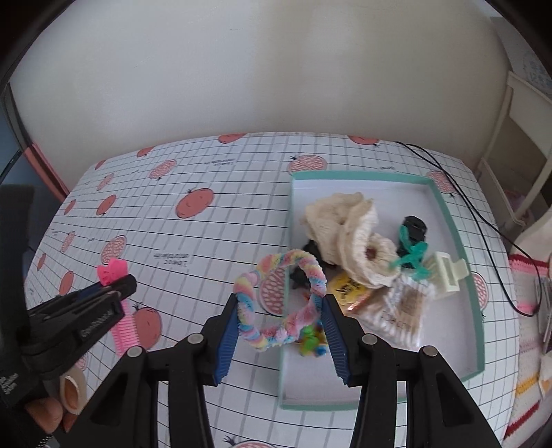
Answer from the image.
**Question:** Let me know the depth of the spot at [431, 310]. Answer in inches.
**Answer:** Somewhere near 7.4 in.

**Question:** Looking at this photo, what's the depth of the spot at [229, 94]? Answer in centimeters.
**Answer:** I'd estimate 40.7 cm.

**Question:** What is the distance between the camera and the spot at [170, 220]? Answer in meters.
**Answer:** 0.316 m, roughly.

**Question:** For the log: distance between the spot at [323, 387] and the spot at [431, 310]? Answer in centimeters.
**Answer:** Best guess: 14.7 cm.

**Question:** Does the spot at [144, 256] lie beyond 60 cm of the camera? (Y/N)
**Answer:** N

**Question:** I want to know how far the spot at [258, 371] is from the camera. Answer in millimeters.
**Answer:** 186 mm from the camera.

